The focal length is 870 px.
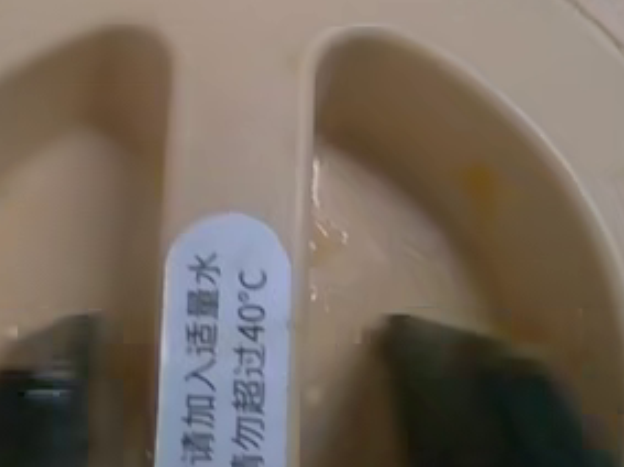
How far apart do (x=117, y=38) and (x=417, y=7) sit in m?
0.036

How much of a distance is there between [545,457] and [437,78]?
0.047 m

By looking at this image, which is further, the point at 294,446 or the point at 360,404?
the point at 360,404

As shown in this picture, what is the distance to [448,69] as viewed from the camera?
0.107 meters

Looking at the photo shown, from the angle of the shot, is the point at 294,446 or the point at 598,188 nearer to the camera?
the point at 294,446

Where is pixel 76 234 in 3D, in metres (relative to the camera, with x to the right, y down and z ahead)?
(-0.030, 0.000, 0.108)

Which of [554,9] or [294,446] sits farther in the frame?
[554,9]

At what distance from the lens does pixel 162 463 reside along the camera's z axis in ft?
0.252

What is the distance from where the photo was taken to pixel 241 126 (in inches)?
3.86

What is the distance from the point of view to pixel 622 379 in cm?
10.1

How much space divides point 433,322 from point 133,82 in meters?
0.047

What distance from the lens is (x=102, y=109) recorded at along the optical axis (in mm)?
110

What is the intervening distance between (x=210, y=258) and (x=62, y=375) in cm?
2.0

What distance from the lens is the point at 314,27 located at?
0.105 meters

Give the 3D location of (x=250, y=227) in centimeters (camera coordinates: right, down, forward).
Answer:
(-0.7, -0.1, 9.3)

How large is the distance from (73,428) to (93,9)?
0.050m

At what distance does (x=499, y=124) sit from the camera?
10.7cm

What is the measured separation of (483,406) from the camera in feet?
0.284

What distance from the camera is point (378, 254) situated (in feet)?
0.354

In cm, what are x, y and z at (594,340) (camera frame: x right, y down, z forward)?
(3.2, 1.2, 10.5)

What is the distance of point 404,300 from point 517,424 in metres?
0.028
